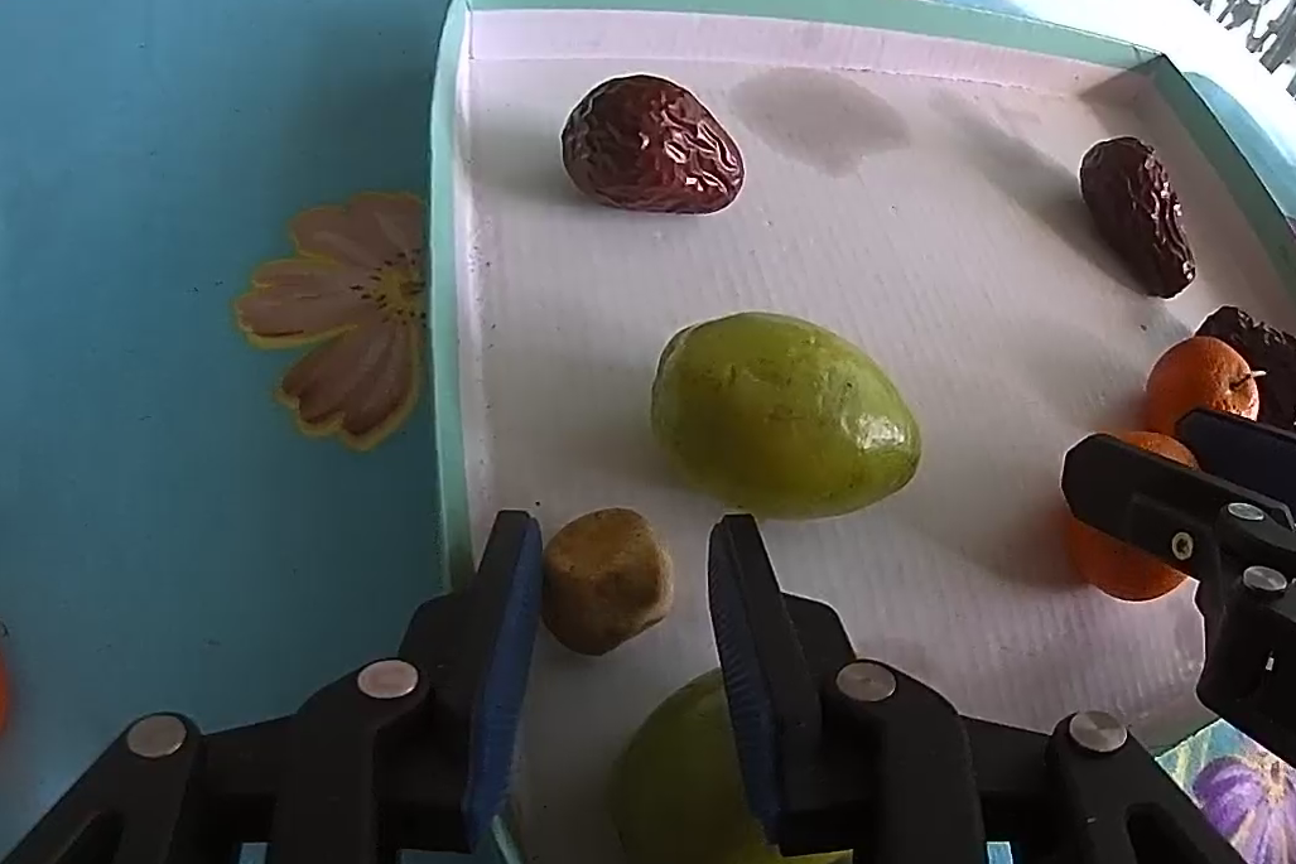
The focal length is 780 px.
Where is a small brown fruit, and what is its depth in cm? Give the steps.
Location: (606, 580)
Endpoints: (568, 523), (634, 638)
Size in pixels = √((634 - 568)² + (638 - 523)²) = 133 px
Real size ≈ 2.3 cm
Depth = focal length · real size / size in pixels = 780 · 2.3 / 133 = 13.5 cm
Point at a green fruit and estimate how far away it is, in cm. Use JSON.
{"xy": [693, 790], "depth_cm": 9.6}
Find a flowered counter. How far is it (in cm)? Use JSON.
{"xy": [97, 223], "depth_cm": 17.8}
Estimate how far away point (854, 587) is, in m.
0.149
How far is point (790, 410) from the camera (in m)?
0.130
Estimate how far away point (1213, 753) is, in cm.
13.0
